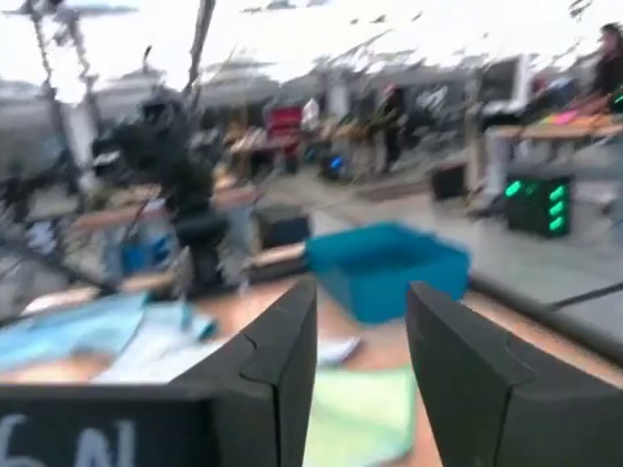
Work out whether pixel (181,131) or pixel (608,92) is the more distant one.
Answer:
pixel (608,92)
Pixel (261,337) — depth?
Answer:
0.08 meters
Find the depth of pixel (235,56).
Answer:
4.61 meters
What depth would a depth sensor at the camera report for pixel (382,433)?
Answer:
0.36 meters
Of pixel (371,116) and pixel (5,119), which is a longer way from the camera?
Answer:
pixel (371,116)
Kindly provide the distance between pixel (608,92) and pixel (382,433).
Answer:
3.51 meters
